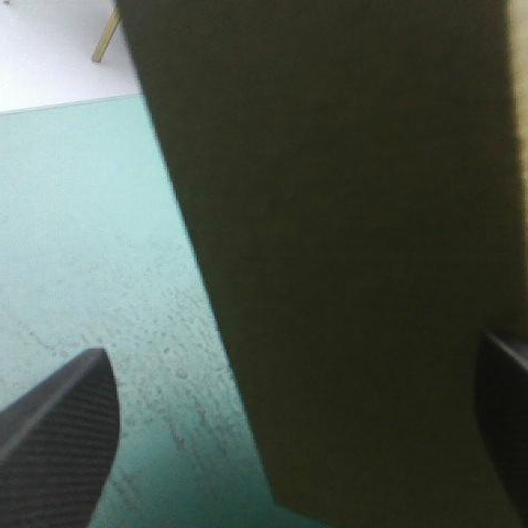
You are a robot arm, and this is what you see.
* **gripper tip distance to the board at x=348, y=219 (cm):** 4
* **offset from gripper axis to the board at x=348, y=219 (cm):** 1 to the right / 3 up
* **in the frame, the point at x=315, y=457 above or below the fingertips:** below
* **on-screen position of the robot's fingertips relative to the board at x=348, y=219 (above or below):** below
